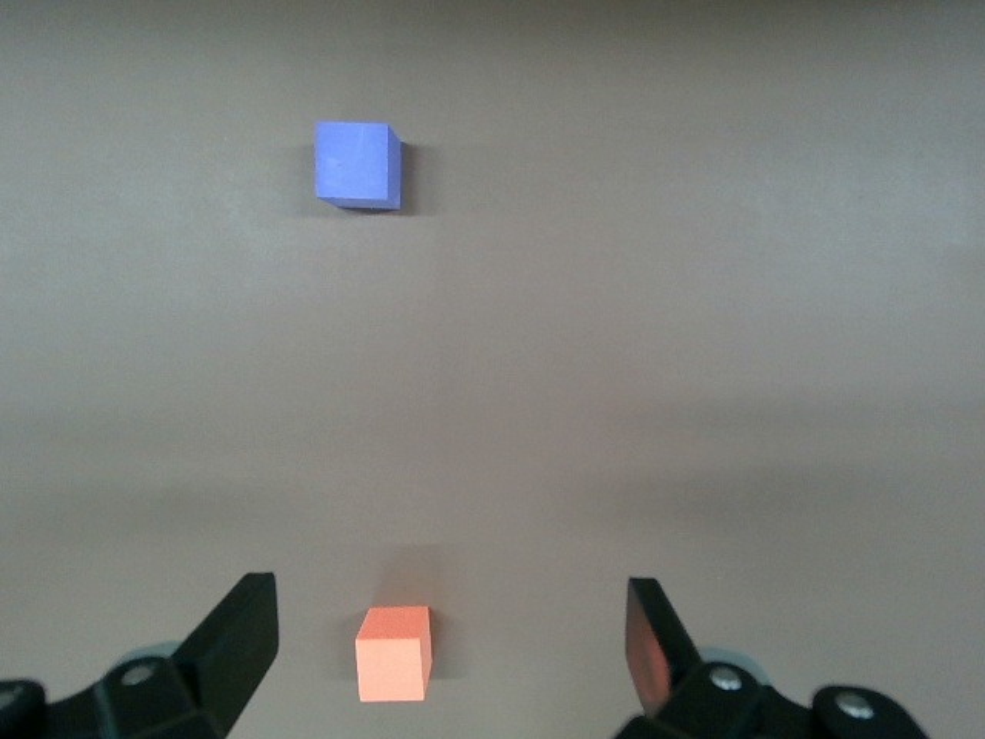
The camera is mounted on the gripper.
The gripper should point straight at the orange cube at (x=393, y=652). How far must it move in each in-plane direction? 81 millimeters to the left, 242 millimeters down
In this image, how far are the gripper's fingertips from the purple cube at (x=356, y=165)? 406 millimeters
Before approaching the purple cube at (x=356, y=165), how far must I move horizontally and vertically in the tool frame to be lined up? 100 millimeters to the left, 189 millimeters up
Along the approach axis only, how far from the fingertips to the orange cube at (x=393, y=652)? 359 millimeters
